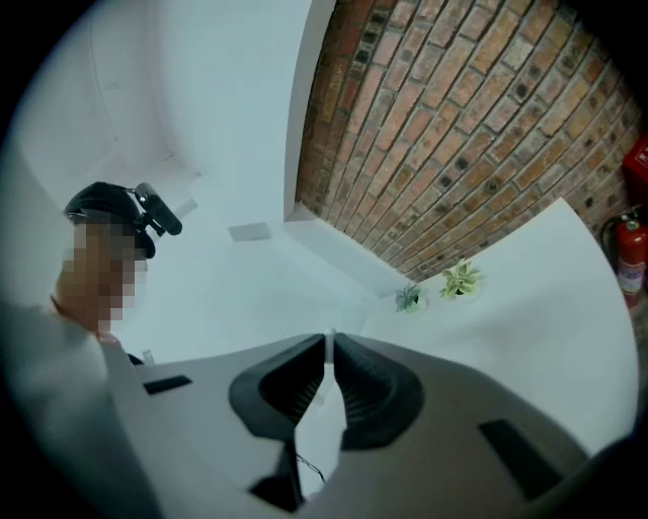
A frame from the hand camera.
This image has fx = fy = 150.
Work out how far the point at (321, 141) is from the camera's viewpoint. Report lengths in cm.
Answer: 51.5 cm
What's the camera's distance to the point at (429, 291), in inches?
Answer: 16.6 in
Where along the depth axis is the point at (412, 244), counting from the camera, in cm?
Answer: 64.1 cm
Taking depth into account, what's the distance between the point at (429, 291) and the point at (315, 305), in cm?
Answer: 55.2 cm
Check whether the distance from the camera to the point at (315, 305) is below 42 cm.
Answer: No
